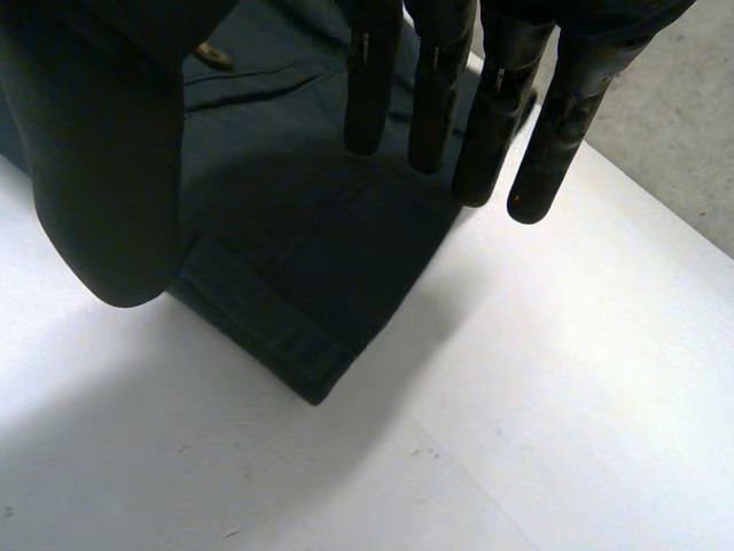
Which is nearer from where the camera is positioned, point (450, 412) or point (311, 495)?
point (311, 495)

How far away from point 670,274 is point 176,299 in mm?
416

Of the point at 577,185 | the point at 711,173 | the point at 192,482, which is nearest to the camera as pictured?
the point at 192,482

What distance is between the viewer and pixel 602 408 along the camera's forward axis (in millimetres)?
222

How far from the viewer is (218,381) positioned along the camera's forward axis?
136mm

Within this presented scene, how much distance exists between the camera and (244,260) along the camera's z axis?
16.8 centimetres

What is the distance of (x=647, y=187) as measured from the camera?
568 mm

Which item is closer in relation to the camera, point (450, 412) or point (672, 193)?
point (450, 412)

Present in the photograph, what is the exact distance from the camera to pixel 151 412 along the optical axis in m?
0.12

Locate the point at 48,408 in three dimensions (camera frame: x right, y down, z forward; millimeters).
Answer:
(-79, 34, 112)

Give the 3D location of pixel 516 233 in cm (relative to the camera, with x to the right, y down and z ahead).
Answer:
(10.1, -2.5, 29.6)

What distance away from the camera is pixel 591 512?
0.575ft

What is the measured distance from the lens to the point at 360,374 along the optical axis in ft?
0.54

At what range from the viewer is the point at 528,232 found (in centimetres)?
30.5

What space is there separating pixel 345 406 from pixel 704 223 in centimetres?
59.0

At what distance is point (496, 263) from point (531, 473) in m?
0.12

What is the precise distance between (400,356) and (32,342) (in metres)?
0.12

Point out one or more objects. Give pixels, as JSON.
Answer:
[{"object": "shorts", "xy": [299, 254]}]
